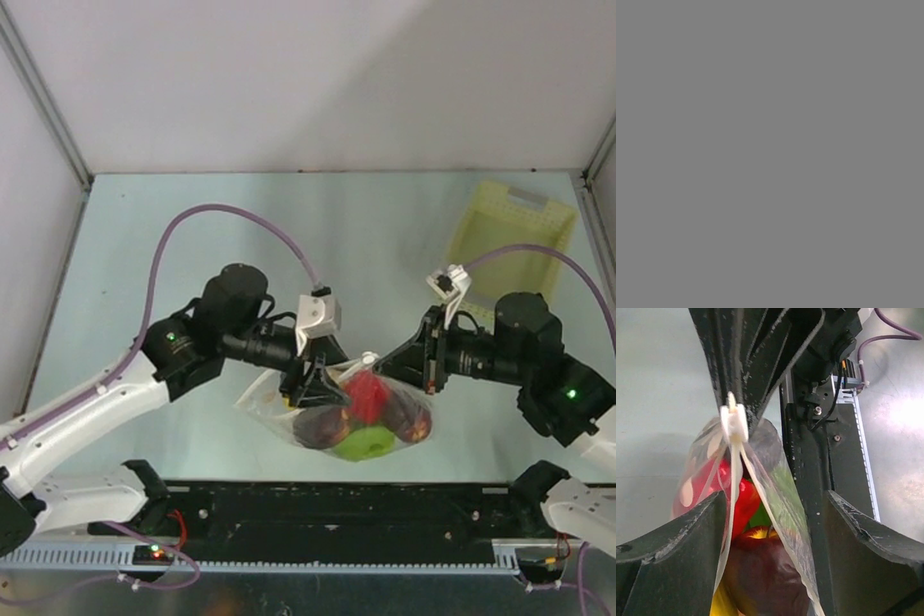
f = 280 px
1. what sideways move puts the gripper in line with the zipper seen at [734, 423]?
0.6 in to the left
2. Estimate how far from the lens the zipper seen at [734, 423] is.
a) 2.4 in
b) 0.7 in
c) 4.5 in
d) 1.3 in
c
